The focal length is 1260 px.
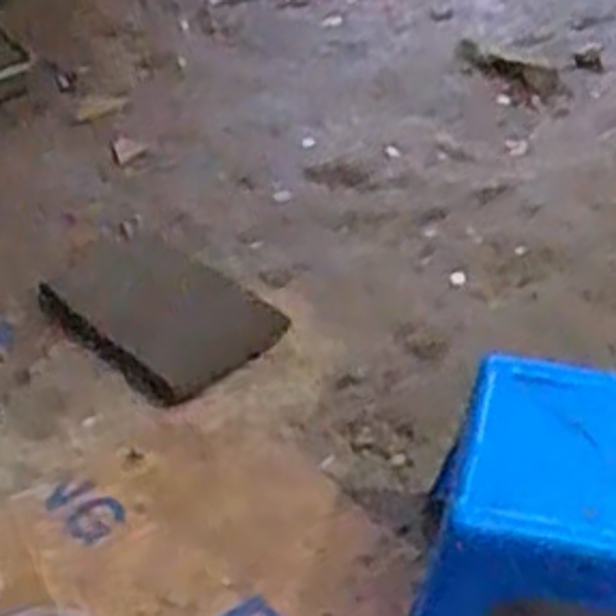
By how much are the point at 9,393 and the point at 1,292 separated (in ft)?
0.48

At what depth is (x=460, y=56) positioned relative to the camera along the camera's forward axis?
75.23 inches

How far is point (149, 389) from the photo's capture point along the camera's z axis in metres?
1.33

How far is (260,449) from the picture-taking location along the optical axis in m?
1.27

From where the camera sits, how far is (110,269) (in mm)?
1489

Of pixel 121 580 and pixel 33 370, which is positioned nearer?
pixel 121 580

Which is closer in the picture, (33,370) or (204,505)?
(204,505)

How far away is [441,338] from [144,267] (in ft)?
1.18

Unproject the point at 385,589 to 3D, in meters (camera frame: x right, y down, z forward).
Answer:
(0.071, 0.257, 1.155)

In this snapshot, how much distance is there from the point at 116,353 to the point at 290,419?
203 mm

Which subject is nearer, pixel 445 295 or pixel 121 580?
pixel 121 580

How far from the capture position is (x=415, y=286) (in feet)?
4.82

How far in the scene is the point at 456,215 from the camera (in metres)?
1.59

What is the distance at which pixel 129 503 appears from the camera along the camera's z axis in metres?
1.21

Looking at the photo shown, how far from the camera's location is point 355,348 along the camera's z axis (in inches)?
54.05

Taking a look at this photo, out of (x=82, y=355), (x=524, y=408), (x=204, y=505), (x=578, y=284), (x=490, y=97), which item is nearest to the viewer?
(x=524, y=408)

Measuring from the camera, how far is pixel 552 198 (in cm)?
161.7

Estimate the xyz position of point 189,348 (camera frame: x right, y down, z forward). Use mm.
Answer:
(-128, 44, 1366)

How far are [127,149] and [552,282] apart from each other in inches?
23.45

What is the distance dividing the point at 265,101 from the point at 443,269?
1.381 feet

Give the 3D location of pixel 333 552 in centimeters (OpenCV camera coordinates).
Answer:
(2.4, 22.9, 118.0)

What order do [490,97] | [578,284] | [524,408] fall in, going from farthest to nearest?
[490,97] → [578,284] → [524,408]

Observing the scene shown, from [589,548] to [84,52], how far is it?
1446 millimetres
